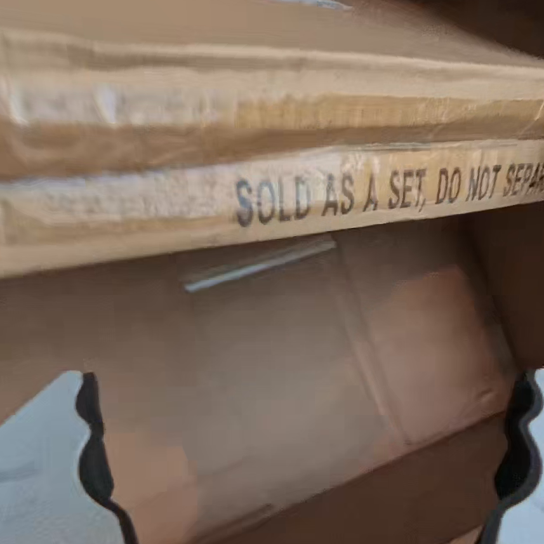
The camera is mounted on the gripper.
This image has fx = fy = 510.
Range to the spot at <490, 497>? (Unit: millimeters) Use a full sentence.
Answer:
The distance from the camera to the spot at <490, 497> is 266 mm.
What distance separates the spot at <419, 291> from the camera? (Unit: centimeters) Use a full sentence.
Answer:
The spot at <419, 291> appears at a camera distance of 48.4 cm.
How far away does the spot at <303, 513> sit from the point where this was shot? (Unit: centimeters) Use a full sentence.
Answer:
Relative to the camera, the spot at <303, 513> sits at a depth of 36.6 cm.
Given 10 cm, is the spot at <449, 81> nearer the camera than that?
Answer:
No.
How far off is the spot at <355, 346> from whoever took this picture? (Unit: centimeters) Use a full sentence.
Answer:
Along the camera's viewing axis, the spot at <355, 346> is 45.3 cm out.
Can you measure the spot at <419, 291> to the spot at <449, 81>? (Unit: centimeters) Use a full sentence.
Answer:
The spot at <419, 291> and the spot at <449, 81> are 31.5 cm apart.
